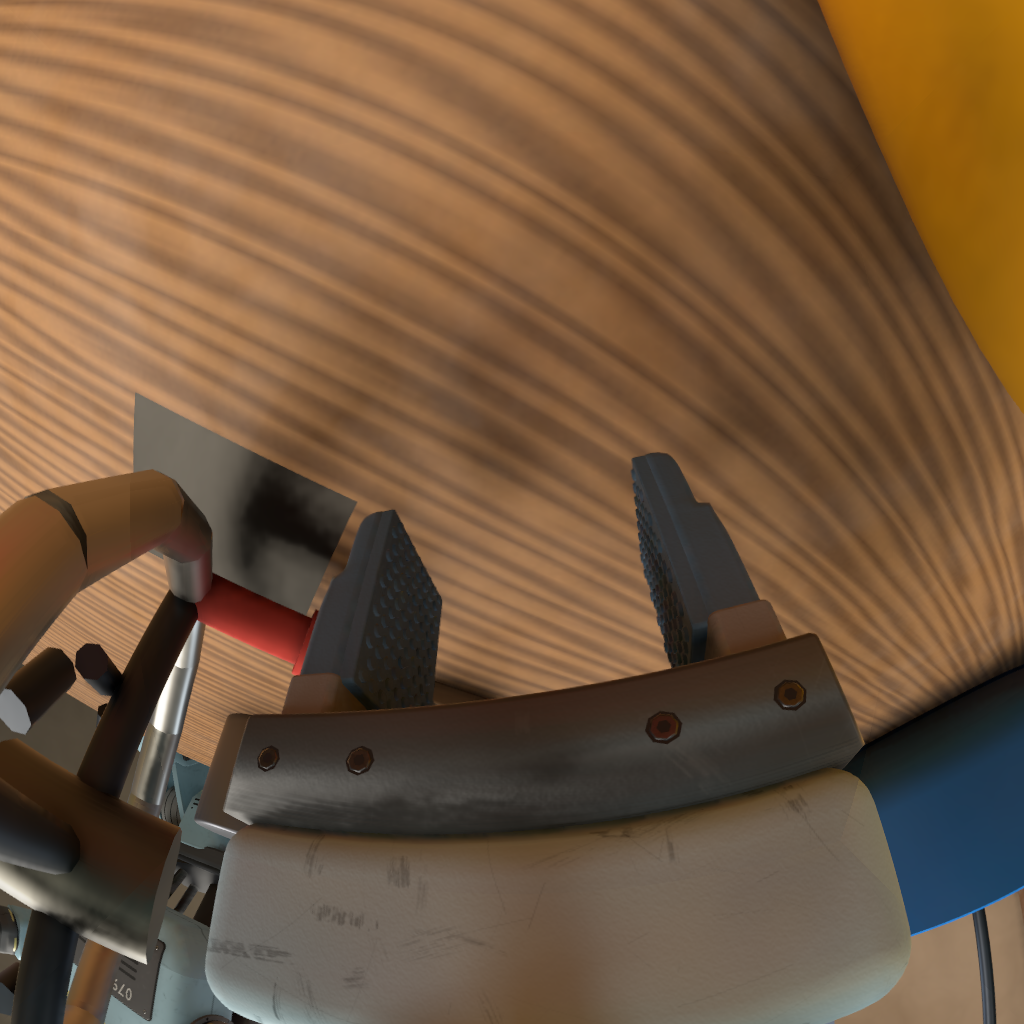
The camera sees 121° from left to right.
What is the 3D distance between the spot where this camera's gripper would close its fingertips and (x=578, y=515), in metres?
0.040

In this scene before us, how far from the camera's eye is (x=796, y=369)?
0.405ft

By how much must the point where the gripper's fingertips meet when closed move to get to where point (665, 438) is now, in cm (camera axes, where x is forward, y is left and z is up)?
(1.2, -4.3, 2.9)

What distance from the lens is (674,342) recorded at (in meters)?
0.122

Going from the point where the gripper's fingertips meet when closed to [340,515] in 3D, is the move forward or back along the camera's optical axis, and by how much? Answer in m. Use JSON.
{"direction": "forward", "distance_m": 0.039}

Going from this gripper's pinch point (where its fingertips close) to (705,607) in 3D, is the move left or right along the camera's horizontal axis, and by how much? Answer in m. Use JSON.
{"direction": "right", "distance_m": 0.029}

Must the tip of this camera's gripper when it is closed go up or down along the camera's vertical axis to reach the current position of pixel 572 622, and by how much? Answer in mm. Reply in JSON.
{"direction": "down", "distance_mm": 41}

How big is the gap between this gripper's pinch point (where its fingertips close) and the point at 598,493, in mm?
39

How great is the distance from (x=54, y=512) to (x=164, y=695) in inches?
6.65

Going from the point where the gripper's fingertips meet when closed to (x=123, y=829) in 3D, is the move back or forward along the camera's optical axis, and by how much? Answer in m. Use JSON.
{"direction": "back", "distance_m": 0.051}

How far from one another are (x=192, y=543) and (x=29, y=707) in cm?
6.4

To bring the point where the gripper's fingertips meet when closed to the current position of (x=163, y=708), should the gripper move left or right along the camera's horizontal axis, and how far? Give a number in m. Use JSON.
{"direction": "left", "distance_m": 0.161}

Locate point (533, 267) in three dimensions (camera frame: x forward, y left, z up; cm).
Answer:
(11.2, -0.5, 6.1)

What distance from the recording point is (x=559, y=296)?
0.116 metres

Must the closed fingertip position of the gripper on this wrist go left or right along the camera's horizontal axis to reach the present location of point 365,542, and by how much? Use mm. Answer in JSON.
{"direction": "left", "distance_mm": 39}

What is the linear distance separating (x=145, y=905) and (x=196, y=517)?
4.17 inches

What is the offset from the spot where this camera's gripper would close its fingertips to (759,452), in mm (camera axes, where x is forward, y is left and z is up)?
(13, -77, 26)

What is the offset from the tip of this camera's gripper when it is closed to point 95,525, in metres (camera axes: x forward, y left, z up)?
(-0.074, 0.070, 0.005)

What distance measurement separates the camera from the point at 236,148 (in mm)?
87

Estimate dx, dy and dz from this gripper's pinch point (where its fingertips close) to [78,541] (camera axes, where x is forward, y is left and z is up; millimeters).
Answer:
(-79, 68, 2)
